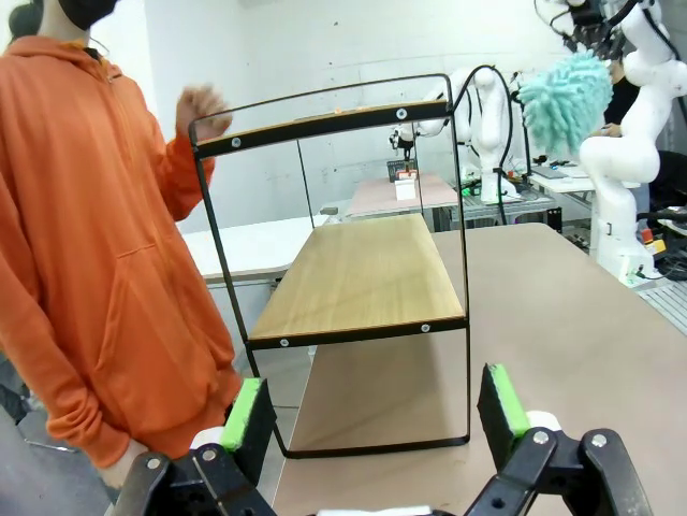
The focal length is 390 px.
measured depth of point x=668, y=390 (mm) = 352
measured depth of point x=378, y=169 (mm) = 3490
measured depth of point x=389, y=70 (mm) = 3193
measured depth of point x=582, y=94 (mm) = 379
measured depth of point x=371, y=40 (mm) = 3115
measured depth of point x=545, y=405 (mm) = 400
